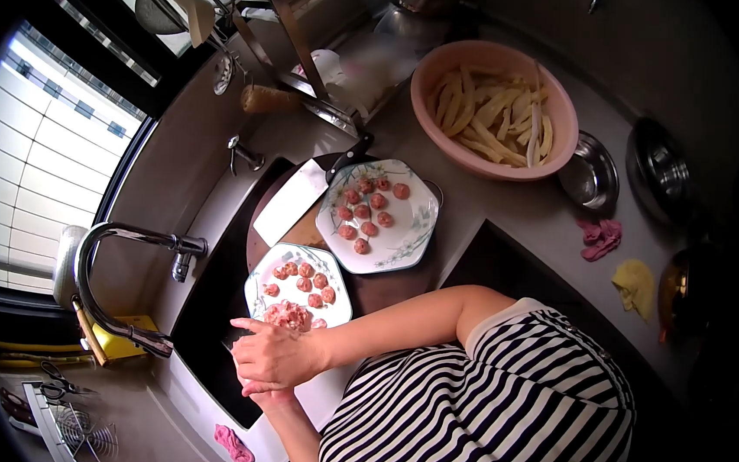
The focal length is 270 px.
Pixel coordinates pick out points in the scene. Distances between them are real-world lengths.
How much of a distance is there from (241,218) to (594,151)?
0.847 metres

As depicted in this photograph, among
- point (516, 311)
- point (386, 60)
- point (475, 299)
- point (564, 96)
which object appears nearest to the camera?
point (516, 311)

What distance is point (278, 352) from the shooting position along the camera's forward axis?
0.908ft

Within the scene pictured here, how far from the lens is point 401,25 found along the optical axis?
20.95 inches

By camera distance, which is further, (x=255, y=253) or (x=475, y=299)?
(x=255, y=253)

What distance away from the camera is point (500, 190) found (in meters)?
0.492

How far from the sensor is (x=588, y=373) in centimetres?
11.2

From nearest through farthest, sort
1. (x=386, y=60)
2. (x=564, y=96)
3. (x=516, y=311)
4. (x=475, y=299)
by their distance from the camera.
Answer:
(x=516, y=311), (x=475, y=299), (x=564, y=96), (x=386, y=60)

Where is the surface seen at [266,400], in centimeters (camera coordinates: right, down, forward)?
(-14.4, 23.5, 29.7)

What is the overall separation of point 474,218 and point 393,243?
178mm

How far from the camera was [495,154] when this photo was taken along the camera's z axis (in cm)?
44.2

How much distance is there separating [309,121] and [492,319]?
0.563 metres

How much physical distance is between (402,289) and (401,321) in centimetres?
14.8

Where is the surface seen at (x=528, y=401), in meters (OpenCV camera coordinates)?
(0.110, 0.116, 0.131)

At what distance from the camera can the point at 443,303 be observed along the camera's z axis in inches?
12.33

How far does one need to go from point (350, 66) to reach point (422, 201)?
0.336m

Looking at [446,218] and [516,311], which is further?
[446,218]

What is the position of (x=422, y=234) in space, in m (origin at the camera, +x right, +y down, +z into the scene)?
(0.089, 0.006, 0.448)

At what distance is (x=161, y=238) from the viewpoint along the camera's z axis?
20.36 inches

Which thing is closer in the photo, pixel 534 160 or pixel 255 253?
pixel 534 160

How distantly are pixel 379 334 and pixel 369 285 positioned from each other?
0.510 ft

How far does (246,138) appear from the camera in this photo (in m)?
0.574

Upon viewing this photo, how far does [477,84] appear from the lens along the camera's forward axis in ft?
1.600
